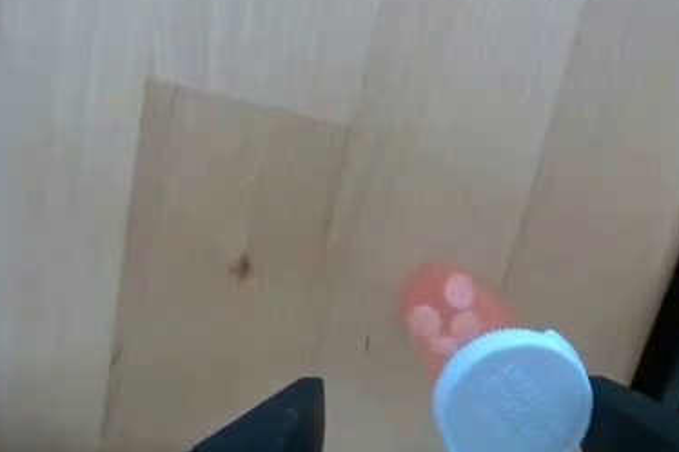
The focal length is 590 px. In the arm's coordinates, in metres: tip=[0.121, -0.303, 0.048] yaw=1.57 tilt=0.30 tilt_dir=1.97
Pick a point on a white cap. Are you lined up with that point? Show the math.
White cap: pixel (511, 403)
Where the gripper would land: (443, 406)
Error right in the picture ≈ 0.004 m
Error up in the picture ≈ 0.007 m
Picture right, in the arm's axes = (cos(yaw), sin(yaw)) = (cos(1.57), sin(1.57)) = (0.001, 1.000)
Picture up, in the arm's axes = (-sin(yaw), cos(yaw)) = (-1.000, 0.001)
Move = error right · picture right + error up · picture up = 0.004 · (0.001, 1.000) + 0.007 · (-1.000, 0.001) = (-0.007, 0.004) m
Target = tip + move = (0.121, -0.303) + (-0.007, 0.004) = (0.114, -0.299) m
Distance to move = √((-0.007)² + 0.004²) = 0.008 m
Lined up (within 0.02 m)? 0.008 < 0.02, so yes
